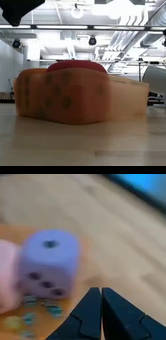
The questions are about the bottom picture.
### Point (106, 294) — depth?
9.5 centimetres

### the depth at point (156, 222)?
49.7 centimetres

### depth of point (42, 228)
46.5 centimetres

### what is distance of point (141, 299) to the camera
34.7 centimetres

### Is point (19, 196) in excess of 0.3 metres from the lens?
yep

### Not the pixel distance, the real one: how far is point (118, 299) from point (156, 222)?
44.9 centimetres

